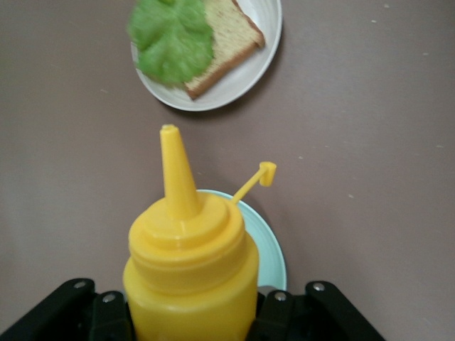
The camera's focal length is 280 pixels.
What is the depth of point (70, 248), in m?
0.437
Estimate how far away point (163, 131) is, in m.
0.092
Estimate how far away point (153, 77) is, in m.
0.361
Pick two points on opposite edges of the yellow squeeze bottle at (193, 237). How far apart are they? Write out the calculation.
True size ≈ 4.4 cm
Edges: (130, 230), (254, 244)
Size in the image = √((254 - 130)² + (244 - 230)²) = 125 px
